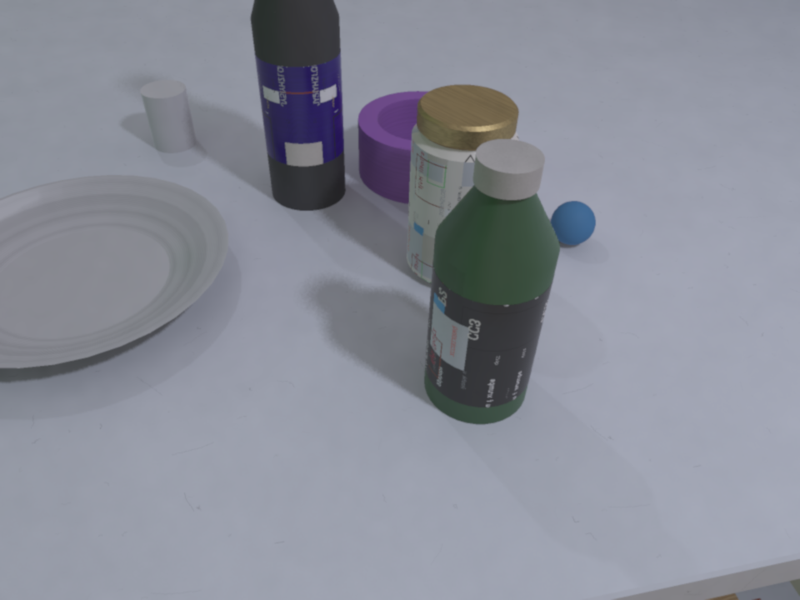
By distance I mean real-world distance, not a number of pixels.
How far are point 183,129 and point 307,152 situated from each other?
154 mm

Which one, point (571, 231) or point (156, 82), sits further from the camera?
point (156, 82)

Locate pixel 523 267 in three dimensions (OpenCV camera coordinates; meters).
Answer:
(0.055, -0.014, 0.289)

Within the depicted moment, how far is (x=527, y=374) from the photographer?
0.35 m

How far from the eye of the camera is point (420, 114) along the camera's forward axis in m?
0.38

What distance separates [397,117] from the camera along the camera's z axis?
56.0 cm

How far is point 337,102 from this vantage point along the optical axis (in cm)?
46.7

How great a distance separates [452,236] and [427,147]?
10.2 centimetres

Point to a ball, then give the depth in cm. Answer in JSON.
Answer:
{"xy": [573, 222], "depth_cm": 46.2}

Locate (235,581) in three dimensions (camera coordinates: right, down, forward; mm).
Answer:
(-74, 126, 291)

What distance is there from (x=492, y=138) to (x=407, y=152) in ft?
0.43

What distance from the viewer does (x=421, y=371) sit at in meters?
0.39

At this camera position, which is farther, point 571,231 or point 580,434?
point 571,231

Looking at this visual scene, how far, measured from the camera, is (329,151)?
0.48 metres

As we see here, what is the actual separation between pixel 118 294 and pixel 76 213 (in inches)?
3.94

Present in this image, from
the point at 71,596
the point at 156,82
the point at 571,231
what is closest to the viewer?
the point at 71,596

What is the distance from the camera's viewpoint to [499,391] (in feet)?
1.12

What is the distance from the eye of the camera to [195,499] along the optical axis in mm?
320
